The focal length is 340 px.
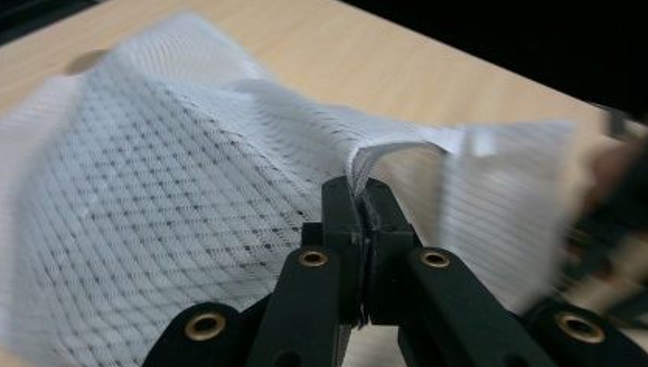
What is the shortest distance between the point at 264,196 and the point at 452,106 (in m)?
0.229

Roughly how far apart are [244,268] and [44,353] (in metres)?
0.111

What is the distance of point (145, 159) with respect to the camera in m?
0.183

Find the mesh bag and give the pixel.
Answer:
(187, 199)

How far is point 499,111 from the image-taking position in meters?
0.318

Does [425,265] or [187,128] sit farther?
[187,128]

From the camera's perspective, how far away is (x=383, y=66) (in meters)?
0.340

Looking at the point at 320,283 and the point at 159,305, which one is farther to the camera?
the point at 159,305

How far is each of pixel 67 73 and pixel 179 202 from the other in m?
0.229

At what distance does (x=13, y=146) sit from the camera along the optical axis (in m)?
0.233

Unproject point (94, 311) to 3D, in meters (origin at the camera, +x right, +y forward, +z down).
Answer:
(-0.106, 0.154, 0.059)

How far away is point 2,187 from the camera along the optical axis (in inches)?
8.45

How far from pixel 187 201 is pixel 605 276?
206 mm

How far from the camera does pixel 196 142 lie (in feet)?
0.584

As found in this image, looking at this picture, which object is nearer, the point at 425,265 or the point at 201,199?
the point at 425,265

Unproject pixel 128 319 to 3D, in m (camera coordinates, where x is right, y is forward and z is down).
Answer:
(-0.086, 0.147, 0.060)

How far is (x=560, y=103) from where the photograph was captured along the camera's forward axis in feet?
1.101

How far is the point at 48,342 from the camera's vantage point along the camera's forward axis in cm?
16.0
